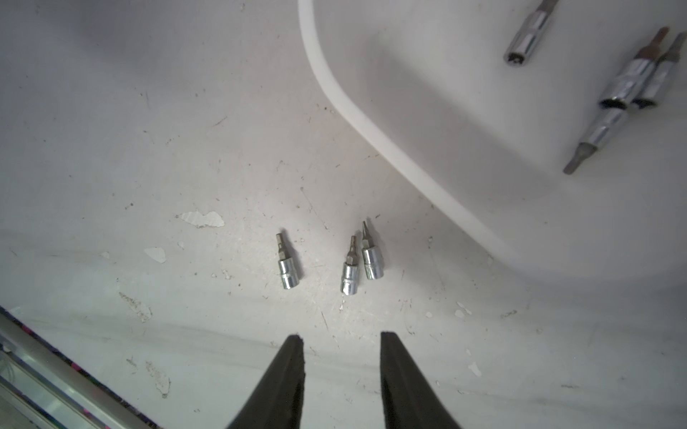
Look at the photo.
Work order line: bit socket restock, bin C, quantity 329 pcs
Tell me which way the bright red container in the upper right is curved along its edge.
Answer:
The container is white, not red.
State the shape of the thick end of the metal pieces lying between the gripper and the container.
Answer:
The thick end is cylindrical.
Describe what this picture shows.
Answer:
Seen from above past two dark gripper fingers, small metal driver bits lie on a scuffed pale surface, with more of them inside a white container at the upper right.
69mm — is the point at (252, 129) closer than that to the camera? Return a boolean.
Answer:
False
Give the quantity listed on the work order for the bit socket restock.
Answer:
329 pcs
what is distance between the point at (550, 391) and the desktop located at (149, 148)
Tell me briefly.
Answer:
Looks like 306mm.
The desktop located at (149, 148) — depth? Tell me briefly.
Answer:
172mm or so.
